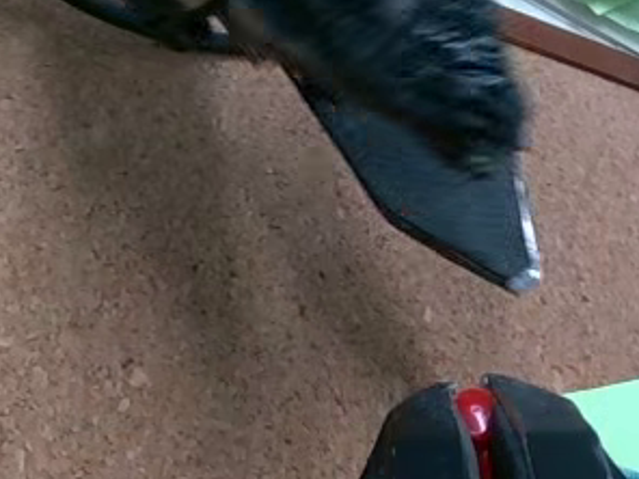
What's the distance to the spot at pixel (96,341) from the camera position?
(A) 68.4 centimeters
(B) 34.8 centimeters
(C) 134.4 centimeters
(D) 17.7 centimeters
D
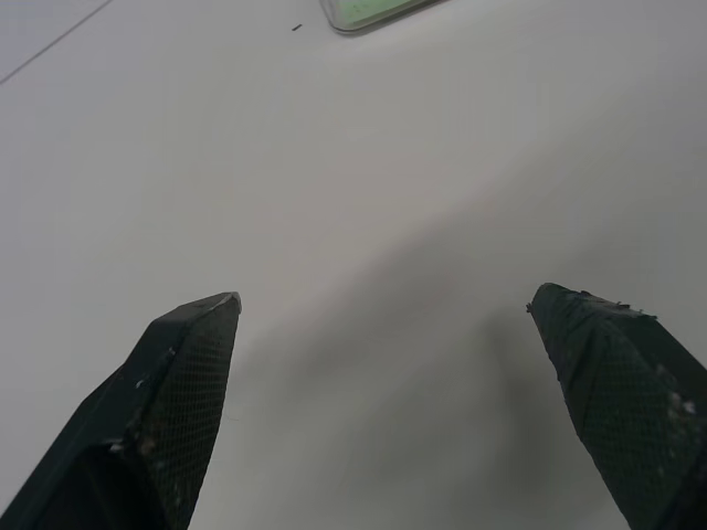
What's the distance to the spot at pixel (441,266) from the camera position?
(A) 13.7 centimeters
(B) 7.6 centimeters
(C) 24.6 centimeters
A
